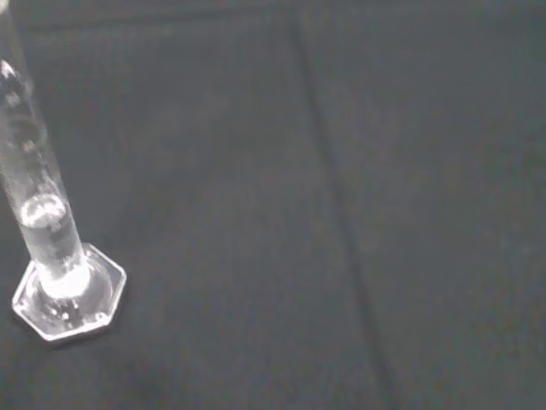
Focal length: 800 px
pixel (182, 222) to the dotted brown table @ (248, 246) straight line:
not found
